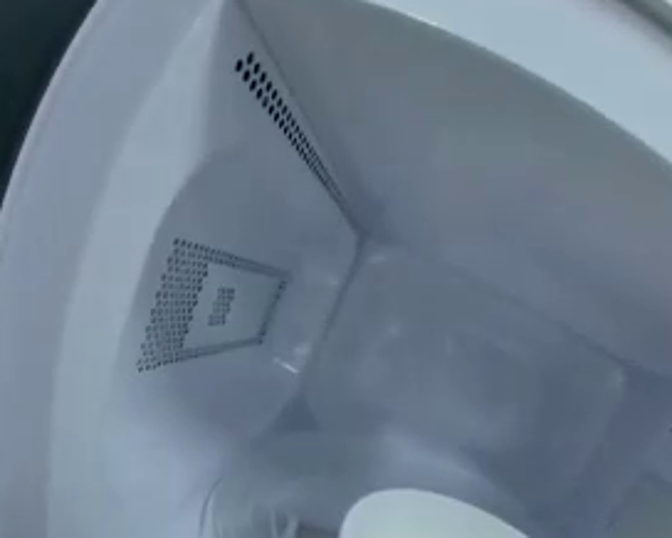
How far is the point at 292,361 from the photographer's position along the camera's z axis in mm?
307

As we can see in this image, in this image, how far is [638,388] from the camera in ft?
0.820

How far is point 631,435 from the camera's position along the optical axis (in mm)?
234

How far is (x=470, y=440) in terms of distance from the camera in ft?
0.995

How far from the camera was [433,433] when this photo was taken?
0.310 m

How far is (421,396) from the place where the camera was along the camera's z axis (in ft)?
1.033

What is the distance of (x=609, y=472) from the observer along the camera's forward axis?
0.237 m

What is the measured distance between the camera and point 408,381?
31.8cm
